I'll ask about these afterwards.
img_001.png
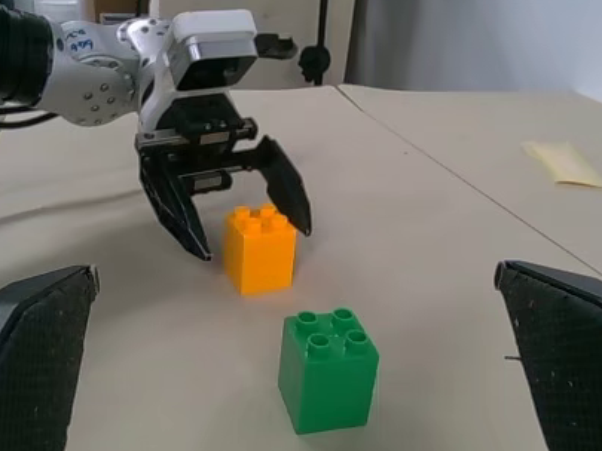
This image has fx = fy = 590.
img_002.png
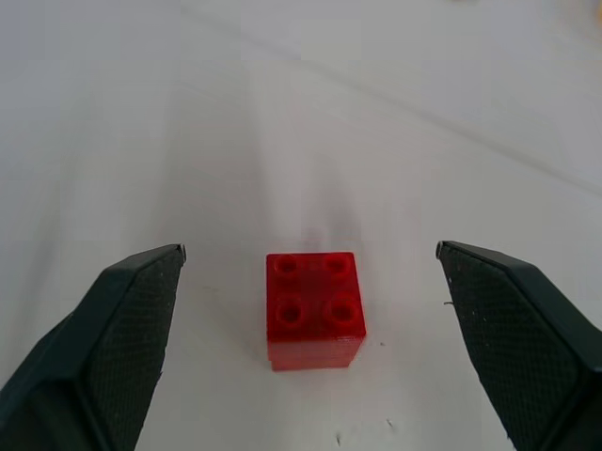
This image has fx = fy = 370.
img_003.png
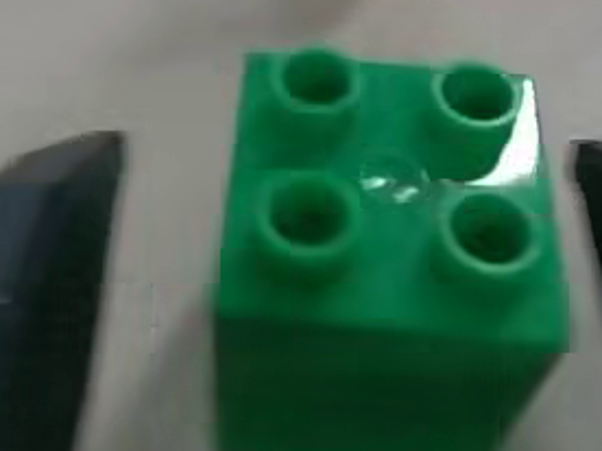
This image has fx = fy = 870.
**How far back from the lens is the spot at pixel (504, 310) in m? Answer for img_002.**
Roughly 0.072 metres from the viewpoint.

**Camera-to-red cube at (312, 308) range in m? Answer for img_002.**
0.116 metres.

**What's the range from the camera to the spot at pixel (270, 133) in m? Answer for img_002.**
It's 0.211 metres away.

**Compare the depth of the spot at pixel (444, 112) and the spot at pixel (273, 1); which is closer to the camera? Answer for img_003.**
The spot at pixel (444, 112).

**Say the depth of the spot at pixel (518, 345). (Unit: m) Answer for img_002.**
0.068 metres or so.

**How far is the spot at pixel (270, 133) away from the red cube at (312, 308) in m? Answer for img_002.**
0.124 metres

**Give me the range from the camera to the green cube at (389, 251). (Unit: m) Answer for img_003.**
Estimated at 0.083 metres.

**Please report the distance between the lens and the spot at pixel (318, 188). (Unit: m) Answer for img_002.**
The camera is 0.189 metres from the spot at pixel (318, 188).

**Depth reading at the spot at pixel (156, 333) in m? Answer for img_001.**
It's about 0.287 metres away.

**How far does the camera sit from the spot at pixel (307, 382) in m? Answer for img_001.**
I'd say 0.226 metres.

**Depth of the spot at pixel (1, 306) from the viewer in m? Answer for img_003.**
Estimated at 0.067 metres.

